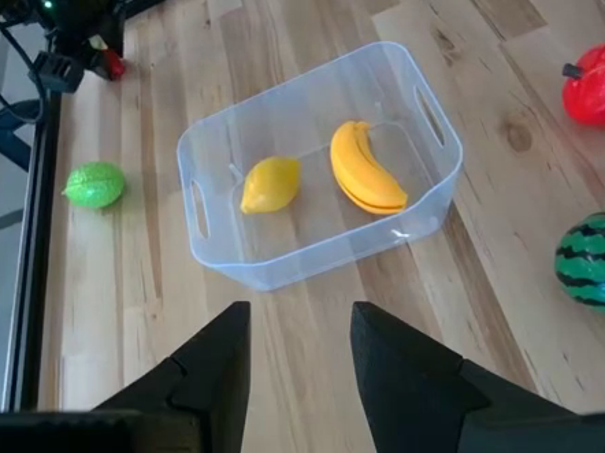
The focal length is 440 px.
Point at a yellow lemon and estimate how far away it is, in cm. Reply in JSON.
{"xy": [270, 185], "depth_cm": 37.6}
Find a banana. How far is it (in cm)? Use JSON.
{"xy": [364, 167], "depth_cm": 34.1}
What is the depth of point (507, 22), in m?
0.40
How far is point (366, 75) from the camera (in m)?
0.37
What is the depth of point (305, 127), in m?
0.41
